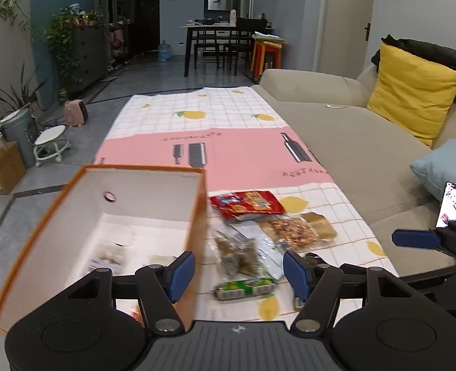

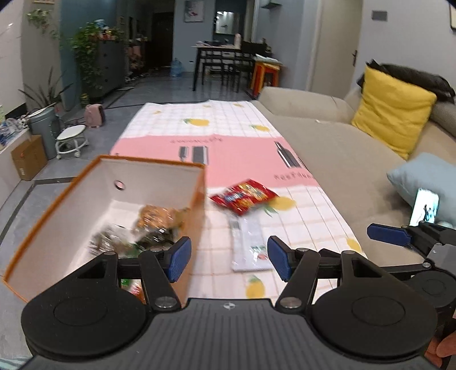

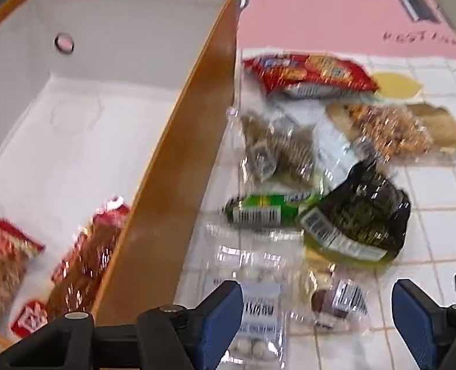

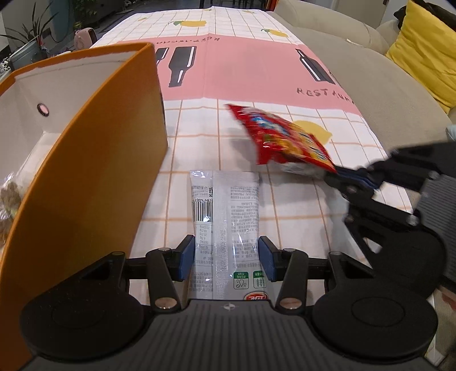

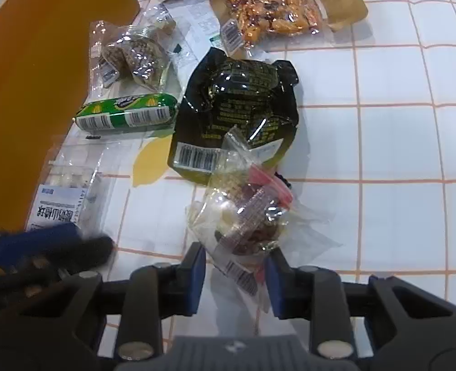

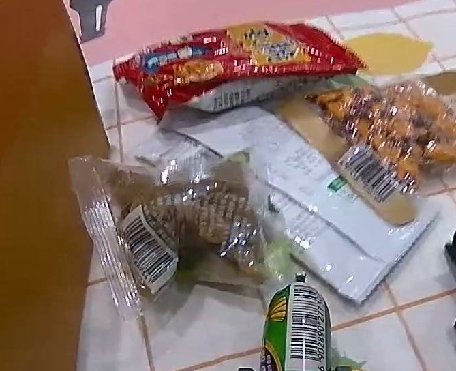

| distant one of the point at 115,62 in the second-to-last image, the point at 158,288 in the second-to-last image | point at 115,62 in the second-to-last image |
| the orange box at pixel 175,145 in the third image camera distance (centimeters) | 24 |
